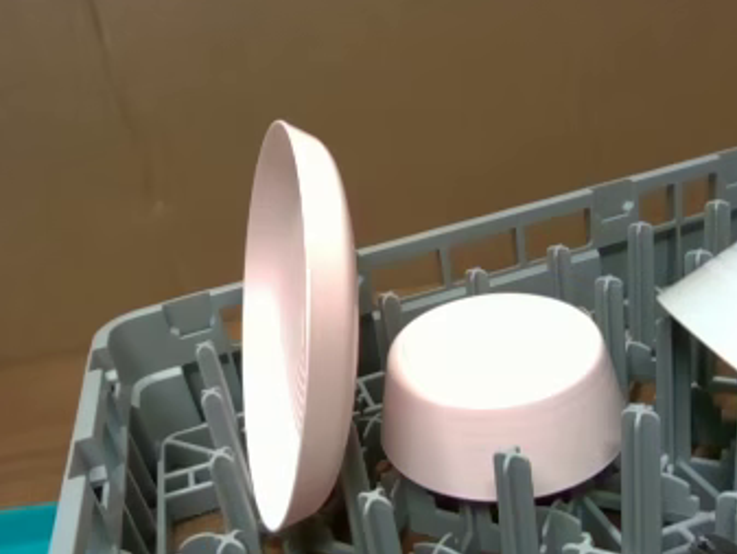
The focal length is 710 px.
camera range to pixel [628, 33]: 22.1 in
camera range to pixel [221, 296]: 16.9 in
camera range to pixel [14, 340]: 24.6 in
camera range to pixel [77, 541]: 9.5 in
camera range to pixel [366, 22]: 21.5 in
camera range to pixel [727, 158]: 19.0 in
